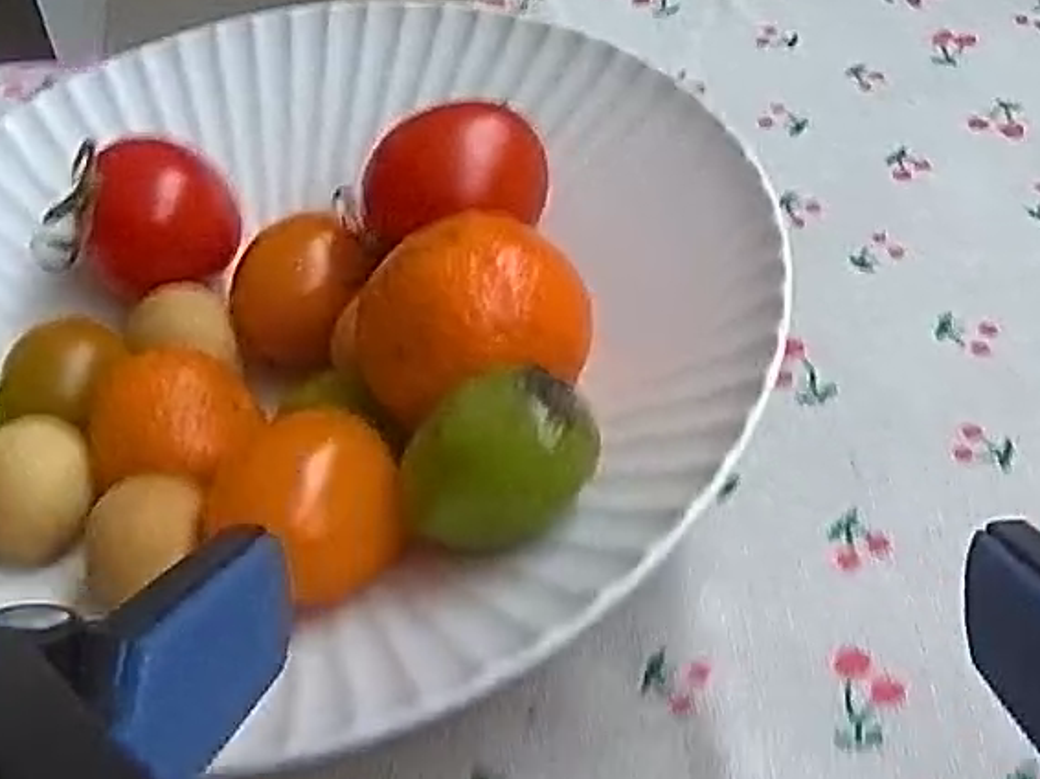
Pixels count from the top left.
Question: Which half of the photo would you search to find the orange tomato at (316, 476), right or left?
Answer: left

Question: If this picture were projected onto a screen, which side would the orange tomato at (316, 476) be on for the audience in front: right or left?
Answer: left

